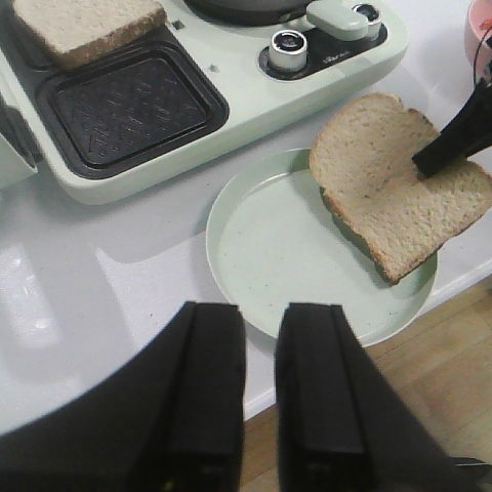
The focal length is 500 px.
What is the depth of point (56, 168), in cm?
37.7
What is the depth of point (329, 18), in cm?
42.4
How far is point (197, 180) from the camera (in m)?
0.451
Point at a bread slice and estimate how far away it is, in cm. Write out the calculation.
Location: (404, 212)
Opposite edges: (344, 106), (449, 237)
Span in pixels = √((449 - 344)² + (237 - 106)²) = 168 px
True span ≈ 13.2 cm
Distance from the camera = focal length · true span / span in pixels = 500 · 13.2 / 168 = 39.3 cm
